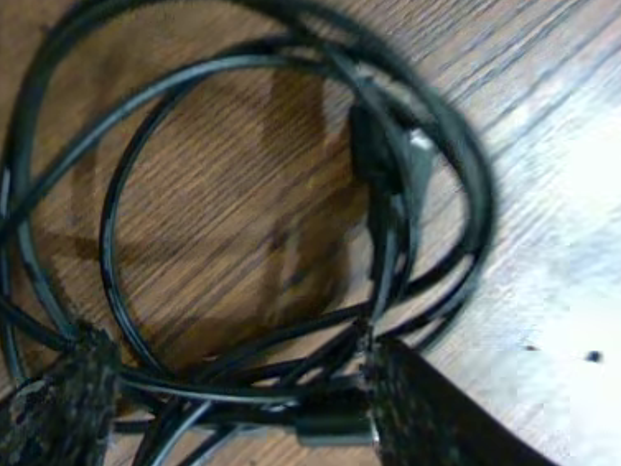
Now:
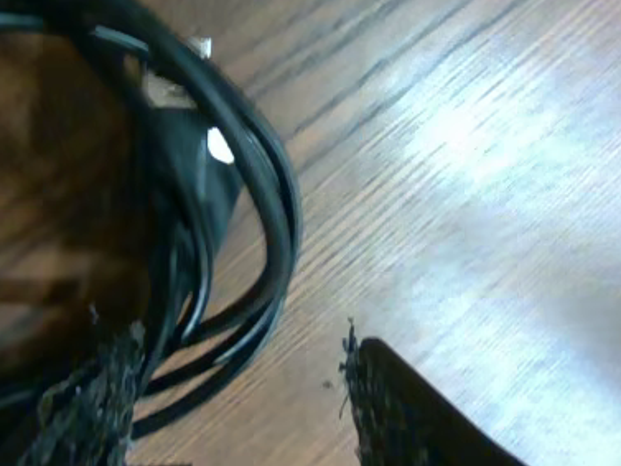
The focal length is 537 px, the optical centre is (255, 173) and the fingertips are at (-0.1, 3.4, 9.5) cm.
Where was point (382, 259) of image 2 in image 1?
[565, 237]
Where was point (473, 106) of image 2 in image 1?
out of view
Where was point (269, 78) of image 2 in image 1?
[460, 89]
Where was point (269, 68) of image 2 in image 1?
[459, 82]
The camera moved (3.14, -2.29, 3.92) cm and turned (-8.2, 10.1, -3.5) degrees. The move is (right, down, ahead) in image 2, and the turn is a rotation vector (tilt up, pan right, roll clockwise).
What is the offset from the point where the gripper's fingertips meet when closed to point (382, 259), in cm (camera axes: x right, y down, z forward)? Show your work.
Match in image 1: (565, 237)
Lens distortion: small
Corrected for the turn = (565, 237) rotated by (8.2, -10.1, 3.5) degrees = (446, 172)
Disparity in y = 172 − 259 = -87 px
Pixels from centre = 172 − 173 = -1 px
Depth = (focal length × move down − pixels from centre × move ahead) / disparity = (537 × (-2.29) − (-1) × 3.92) / (-87) = (-1229.73 − (-3.92)) / (-87) = -1225.81 / (-87) = 14.1 cm
Right of the camera = (x − centre x) × depth / focal length = (382 − 255) × 14.1 / 537 = 3.3 cm
Down from the camera = (y − centre y) × depth / focal length = (259 − 173) × 14.1 / 537 = 2.3 cm
Offset = (right, down, depth) − fingertips = (3.3, 2.3, 14.1) − (-0.1, 3.4, 9.5) = (3.4, -1.1, 4.6) cm
Would the fingertips close on that exact spot? no
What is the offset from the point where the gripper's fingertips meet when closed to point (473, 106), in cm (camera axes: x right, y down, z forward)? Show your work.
Match in image 1: out of view, so can't triangulate
Depth by eye ≈ 14.6 cm
Right of the camera = (x − centre x) × depth / focal length = (473 − 255) × 14.6 / 537 = 5.9 cm
Down from the camera = (y − centre y) × depth / focal length = (106 − 173) × 14.6 / 537 = -1.8 cm
Offset = (right, down, depth) − fingertips = (5.9, -1.8, 14.6) − (-0.1, 3.4, 9.5) = (6.0, -5.2, 5.1) cm
Would the fingertips close on that exact spot? no
